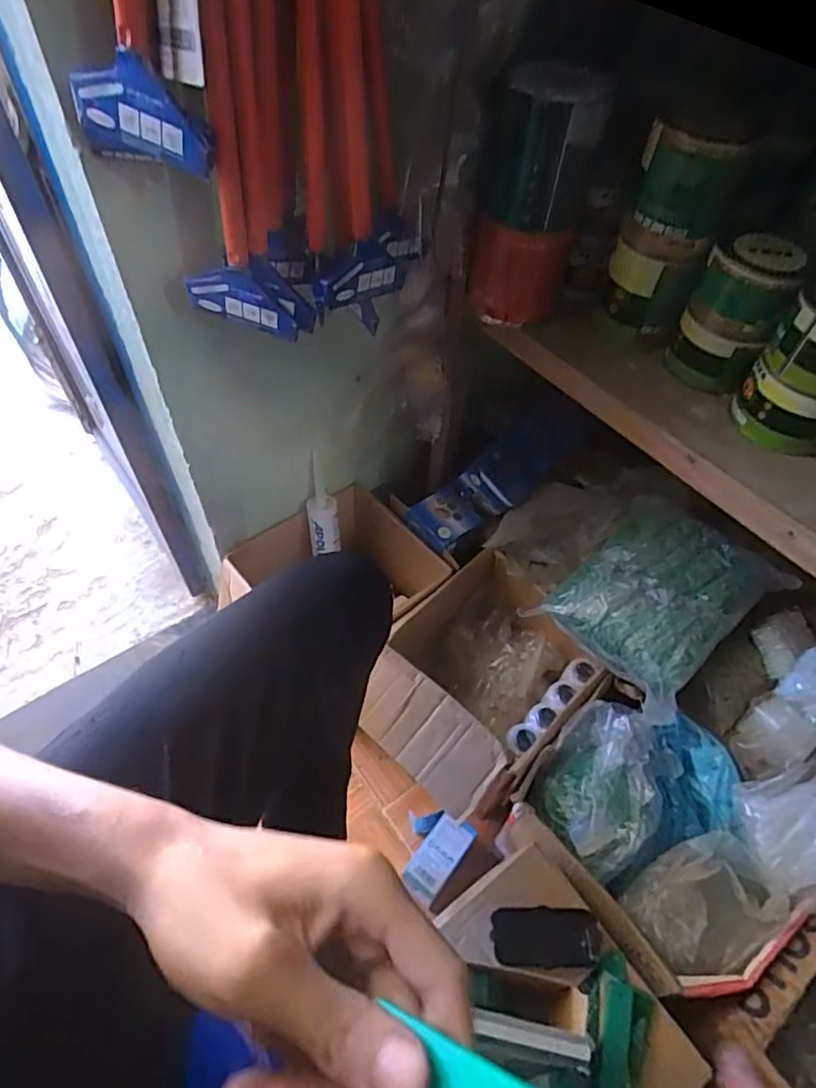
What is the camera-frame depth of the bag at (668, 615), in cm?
79.5
